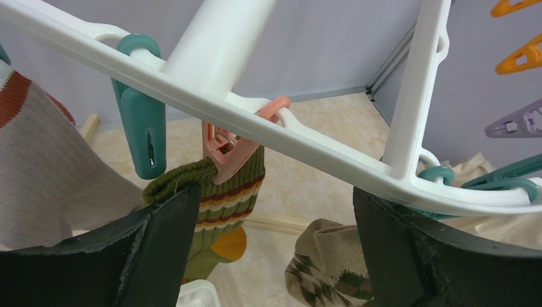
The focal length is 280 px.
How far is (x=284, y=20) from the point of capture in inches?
20.10

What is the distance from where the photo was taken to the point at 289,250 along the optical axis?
0.474 meters

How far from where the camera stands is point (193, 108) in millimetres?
94

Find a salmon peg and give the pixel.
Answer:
[227,150]

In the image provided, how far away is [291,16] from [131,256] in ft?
1.712

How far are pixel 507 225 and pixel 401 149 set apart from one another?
592 mm

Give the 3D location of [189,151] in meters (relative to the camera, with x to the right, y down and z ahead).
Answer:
(-0.161, -0.004, 0.517)

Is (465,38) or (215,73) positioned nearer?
(215,73)

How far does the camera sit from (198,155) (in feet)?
1.698

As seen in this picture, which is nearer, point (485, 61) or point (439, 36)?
point (439, 36)

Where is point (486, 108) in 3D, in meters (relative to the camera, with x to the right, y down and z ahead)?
(0.469, -0.100, 0.606)

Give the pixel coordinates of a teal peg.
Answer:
(144, 128)

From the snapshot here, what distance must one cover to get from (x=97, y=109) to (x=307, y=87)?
469 mm

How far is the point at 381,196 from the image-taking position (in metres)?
0.106

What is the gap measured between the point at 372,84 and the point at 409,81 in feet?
2.551

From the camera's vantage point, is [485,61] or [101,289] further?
[485,61]

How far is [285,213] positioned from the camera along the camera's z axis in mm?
510

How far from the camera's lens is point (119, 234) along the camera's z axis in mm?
80

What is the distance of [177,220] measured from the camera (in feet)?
0.380
